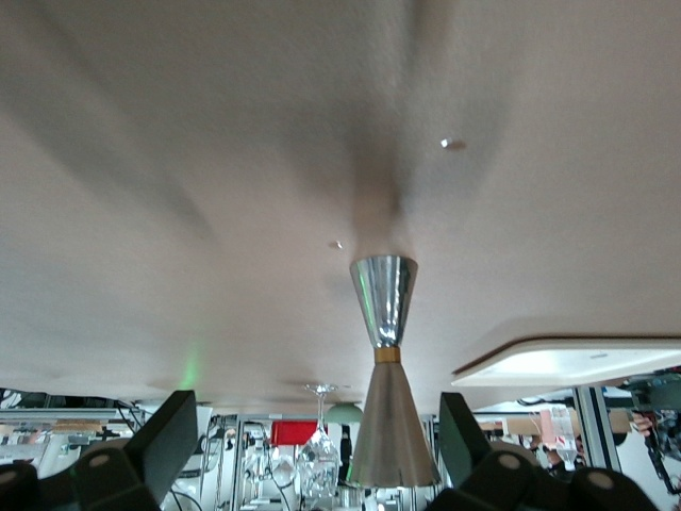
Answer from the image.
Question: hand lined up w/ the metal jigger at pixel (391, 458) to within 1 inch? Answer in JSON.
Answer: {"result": false}

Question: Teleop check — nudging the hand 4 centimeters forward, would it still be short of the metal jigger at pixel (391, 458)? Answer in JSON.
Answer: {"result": false}

